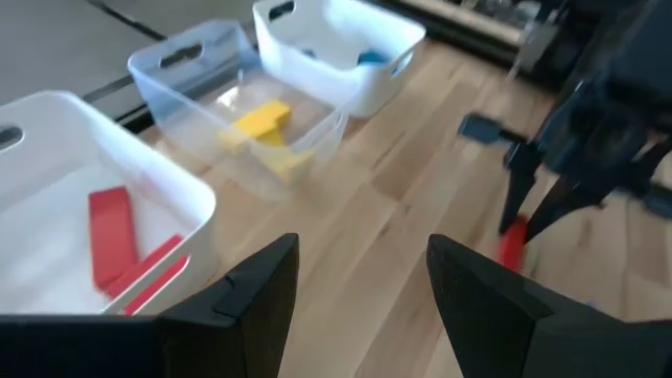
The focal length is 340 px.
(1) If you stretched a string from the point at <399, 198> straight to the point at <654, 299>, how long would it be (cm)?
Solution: The real-world distance between the point at <399, 198> and the point at <654, 299> is approximately 25.7 cm.
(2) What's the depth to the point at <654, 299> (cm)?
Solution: Relative to the camera, the point at <654, 299> sits at a depth of 31.9 cm.
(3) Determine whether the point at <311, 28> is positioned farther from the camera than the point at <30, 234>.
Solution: Yes
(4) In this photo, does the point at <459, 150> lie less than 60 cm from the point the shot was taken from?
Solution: Yes
